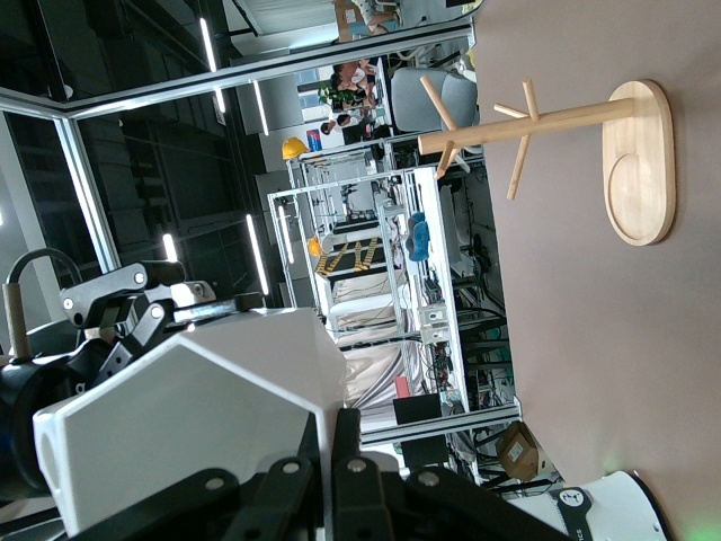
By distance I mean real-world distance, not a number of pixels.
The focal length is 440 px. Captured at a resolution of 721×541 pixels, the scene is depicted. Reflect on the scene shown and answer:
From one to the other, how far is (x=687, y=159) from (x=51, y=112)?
1.377 m

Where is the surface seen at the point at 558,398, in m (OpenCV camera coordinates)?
(0.456, 0.295, 1.014)

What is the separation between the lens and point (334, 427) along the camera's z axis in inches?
5.50

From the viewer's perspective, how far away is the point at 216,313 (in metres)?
0.241

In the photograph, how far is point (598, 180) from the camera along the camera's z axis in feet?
2.255

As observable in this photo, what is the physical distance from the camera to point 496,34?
1.004m

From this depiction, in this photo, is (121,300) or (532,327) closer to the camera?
(121,300)

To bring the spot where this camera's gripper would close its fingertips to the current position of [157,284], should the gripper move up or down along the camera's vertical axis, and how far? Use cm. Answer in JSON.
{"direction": "up", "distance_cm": 5.3}

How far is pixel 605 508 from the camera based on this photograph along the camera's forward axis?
69.8 centimetres

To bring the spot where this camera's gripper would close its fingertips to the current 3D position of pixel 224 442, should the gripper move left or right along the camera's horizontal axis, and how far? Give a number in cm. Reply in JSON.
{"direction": "left", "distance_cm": 4.7}

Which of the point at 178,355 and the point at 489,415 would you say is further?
the point at 489,415

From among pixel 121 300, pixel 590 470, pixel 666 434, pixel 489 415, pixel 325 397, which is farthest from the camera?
pixel 489 415

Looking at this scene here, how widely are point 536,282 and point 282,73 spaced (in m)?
0.853

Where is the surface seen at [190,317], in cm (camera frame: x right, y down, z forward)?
(-9.7, 2.5, 24.4)

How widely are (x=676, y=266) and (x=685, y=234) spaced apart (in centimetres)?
4.5

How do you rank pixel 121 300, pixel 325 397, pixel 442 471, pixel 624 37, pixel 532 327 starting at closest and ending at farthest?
pixel 442 471
pixel 325 397
pixel 121 300
pixel 624 37
pixel 532 327

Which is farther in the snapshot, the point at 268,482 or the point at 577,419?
the point at 577,419

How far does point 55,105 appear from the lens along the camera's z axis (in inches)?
44.68

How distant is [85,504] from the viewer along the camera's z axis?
141 mm

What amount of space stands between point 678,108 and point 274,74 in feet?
3.171

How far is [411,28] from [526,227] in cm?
60.4

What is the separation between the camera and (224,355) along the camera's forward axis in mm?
135

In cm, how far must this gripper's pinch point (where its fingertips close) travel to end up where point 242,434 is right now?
5.0

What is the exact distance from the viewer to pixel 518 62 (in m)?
0.912

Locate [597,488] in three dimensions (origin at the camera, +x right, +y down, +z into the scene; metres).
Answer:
(0.399, 0.368, 0.735)

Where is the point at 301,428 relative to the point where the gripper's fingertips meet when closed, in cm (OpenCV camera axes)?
(-1.8, 1.3, 3.8)

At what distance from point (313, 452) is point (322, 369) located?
0.028 m
